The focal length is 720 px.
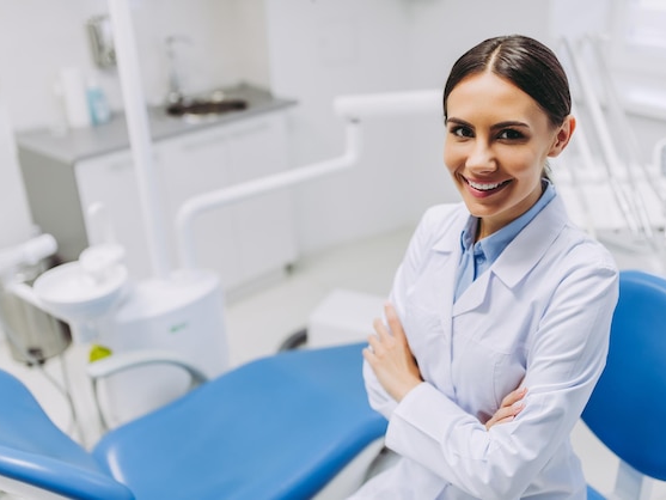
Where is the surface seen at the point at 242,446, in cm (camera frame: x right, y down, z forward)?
(-21, 45, 164)

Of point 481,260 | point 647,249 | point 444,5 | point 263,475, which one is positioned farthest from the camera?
point 444,5

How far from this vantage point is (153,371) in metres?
2.01

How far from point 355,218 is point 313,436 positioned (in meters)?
2.23

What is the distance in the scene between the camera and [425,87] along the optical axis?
3.62 meters

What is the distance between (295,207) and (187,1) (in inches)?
41.6

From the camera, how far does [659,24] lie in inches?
108

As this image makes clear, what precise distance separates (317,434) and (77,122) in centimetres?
182

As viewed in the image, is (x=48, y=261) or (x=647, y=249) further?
(x=48, y=261)

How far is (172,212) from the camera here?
2898 millimetres

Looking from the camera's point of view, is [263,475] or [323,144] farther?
[323,144]

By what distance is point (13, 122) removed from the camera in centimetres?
283

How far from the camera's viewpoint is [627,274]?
4.32 feet

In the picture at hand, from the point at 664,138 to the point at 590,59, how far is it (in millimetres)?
536

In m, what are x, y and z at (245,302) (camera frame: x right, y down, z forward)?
(-0.39, 0.23, 3.24)

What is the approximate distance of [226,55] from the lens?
11.3 feet

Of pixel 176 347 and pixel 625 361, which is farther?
pixel 176 347

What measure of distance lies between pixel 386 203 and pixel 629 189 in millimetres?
1952

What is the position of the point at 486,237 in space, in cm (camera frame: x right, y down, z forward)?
(23, -2, 107)

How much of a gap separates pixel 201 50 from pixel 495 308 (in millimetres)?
2657

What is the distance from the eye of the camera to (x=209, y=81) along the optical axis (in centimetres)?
342

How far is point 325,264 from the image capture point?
11.7ft

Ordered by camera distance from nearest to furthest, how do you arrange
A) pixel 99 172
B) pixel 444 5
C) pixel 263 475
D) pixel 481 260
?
1. pixel 481 260
2. pixel 263 475
3. pixel 99 172
4. pixel 444 5
